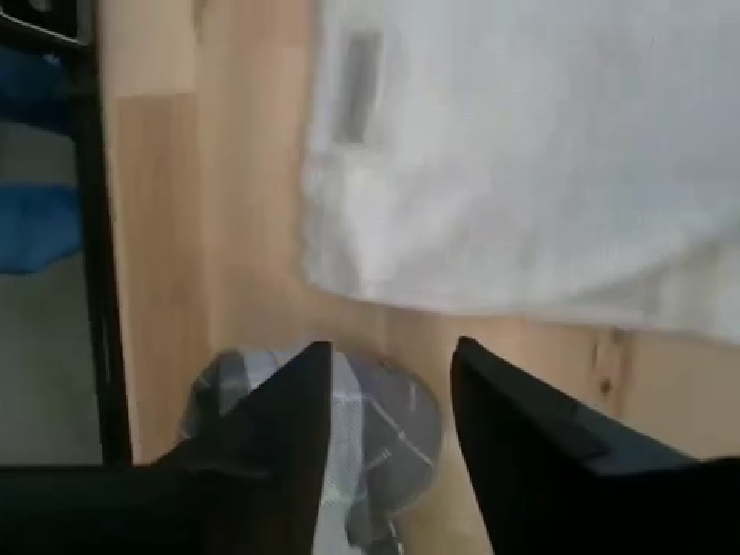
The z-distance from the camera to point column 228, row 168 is 222 millimeters.
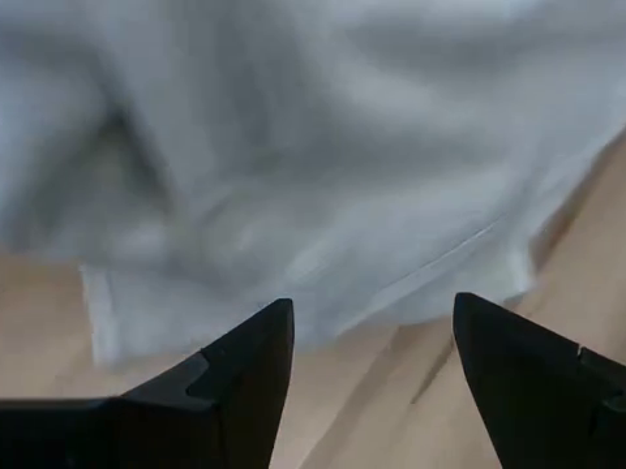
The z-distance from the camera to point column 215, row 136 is 148 millimeters.
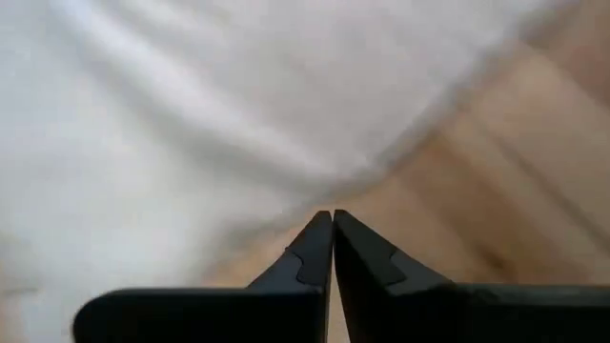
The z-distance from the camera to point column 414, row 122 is 150 millimeters.
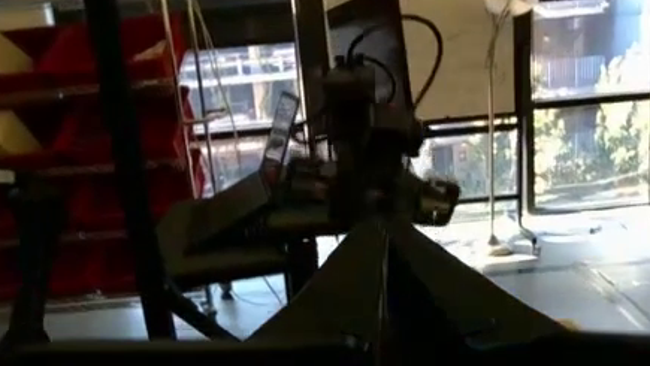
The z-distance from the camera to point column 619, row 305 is 2560 millimeters.
